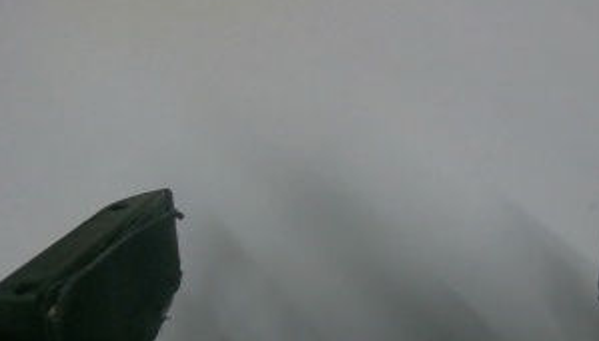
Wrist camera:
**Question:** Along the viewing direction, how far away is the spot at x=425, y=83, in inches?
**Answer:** roughly 6.4 in

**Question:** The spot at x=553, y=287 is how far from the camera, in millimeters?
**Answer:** roughly 118 mm

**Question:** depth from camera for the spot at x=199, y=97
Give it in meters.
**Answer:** roughly 0.158 m

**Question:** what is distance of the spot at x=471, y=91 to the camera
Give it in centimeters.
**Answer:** roughly 16.0 cm

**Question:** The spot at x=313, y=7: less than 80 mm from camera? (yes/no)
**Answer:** no

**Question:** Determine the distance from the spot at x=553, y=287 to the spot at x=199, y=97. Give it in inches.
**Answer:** roughly 5.1 in

